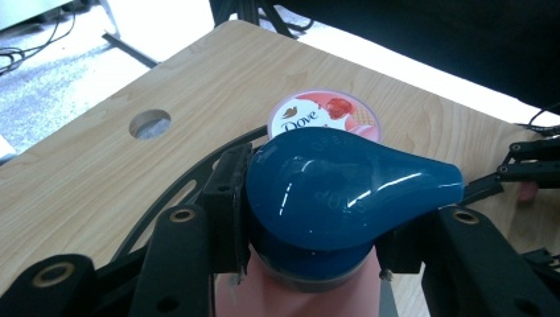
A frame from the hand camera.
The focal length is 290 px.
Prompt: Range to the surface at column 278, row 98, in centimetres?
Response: roughly 36.9 centimetres

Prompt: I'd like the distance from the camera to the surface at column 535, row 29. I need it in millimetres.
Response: roughly 882 millimetres

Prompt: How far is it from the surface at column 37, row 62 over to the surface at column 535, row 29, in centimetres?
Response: roughly 207.1 centimetres

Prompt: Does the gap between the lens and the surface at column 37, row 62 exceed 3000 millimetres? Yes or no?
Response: no

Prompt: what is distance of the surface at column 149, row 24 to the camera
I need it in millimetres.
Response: roughly 1588 millimetres

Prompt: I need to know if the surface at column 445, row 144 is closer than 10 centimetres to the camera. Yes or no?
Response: no

